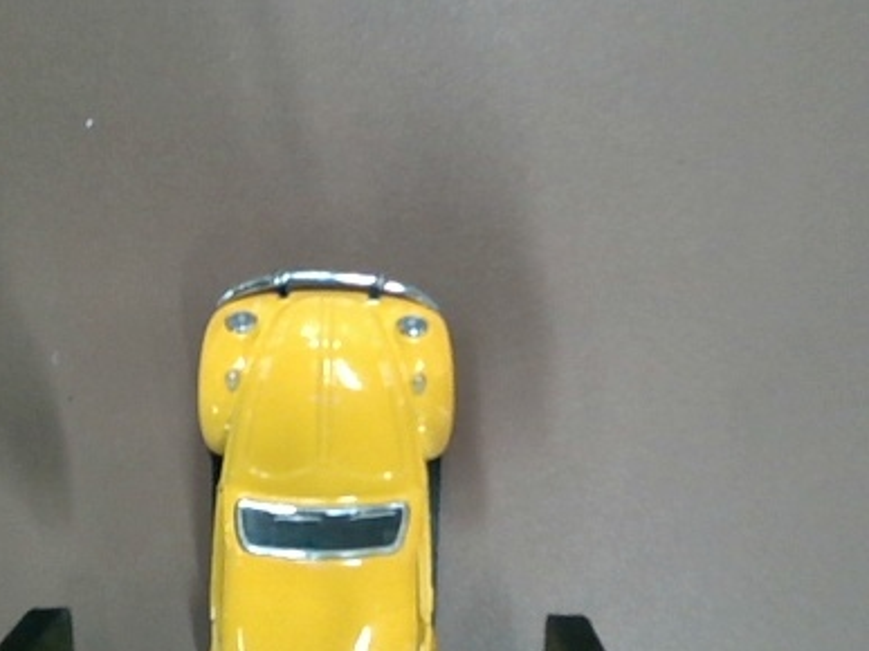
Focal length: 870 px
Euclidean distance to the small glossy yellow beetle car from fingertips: 2.7 centimetres.
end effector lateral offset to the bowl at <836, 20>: Not in view.
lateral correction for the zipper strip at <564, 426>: Not in the image.
